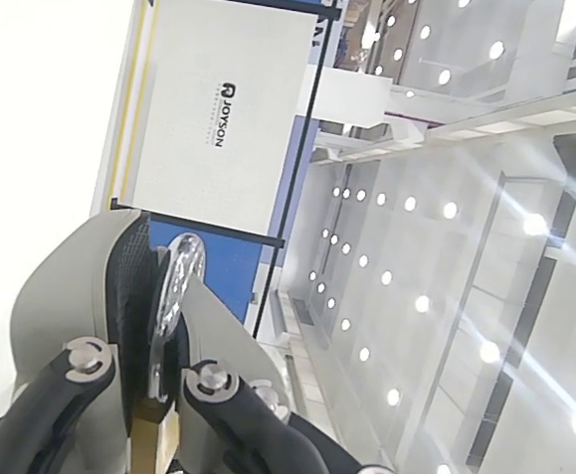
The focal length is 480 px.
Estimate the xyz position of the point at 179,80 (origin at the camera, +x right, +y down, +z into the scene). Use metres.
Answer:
(-0.680, -1.004, 3.021)

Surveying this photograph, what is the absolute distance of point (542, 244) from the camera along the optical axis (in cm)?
795.5

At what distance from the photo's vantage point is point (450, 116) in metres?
9.093

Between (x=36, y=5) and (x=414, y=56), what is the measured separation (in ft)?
34.854

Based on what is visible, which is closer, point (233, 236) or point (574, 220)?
point (233, 236)

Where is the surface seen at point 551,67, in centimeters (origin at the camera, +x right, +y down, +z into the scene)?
(362.1, -236.8, 768.3)

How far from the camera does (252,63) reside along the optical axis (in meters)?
3.026

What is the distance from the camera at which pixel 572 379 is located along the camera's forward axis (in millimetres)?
7158

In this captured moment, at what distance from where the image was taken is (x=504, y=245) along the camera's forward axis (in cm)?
835.9

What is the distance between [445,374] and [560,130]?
4.091 meters

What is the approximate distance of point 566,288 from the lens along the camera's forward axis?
7.601 m

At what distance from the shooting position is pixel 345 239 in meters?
10.695

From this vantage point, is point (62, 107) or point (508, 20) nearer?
point (62, 107)

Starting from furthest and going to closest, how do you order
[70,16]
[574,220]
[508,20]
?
[508,20] → [574,220] → [70,16]

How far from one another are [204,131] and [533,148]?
6854 mm

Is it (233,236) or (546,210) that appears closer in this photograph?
(233,236)

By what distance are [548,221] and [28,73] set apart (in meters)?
8.566

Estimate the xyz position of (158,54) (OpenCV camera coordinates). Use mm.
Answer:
(-809, -1177, 2987)

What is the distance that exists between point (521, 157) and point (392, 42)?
3.461 m

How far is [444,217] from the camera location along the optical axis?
30.540 ft

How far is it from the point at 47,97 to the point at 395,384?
932.2 cm

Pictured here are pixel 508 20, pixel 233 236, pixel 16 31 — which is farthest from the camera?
pixel 508 20

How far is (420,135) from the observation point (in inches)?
376.32
